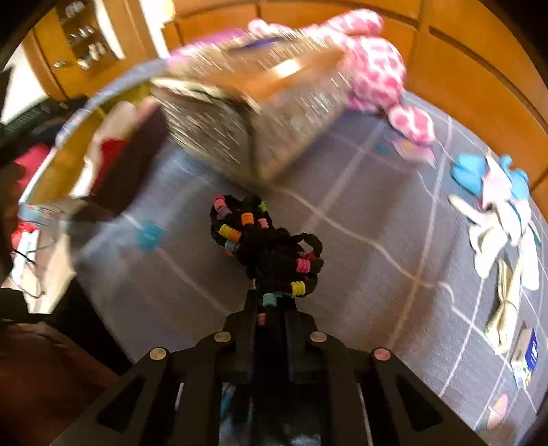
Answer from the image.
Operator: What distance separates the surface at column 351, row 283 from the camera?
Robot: 14.3 centimetres.
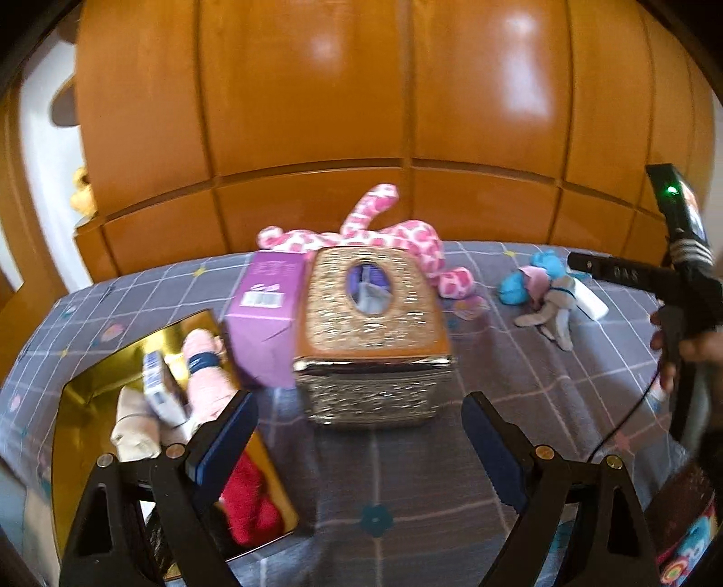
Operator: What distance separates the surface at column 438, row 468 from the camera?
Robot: 20.7 centimetres.
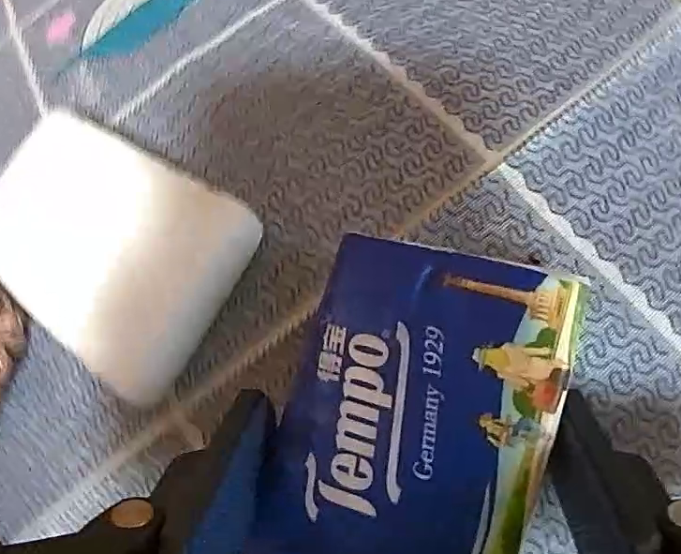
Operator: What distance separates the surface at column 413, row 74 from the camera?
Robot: 16.3 centimetres.
